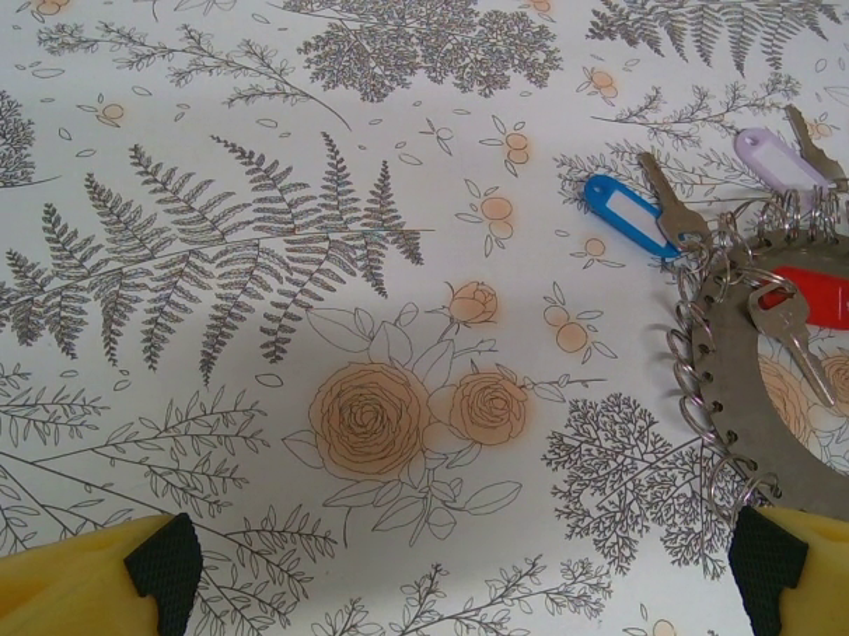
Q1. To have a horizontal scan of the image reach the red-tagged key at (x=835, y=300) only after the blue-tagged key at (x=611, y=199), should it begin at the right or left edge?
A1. left

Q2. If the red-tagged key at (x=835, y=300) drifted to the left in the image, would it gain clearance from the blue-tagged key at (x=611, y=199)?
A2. no

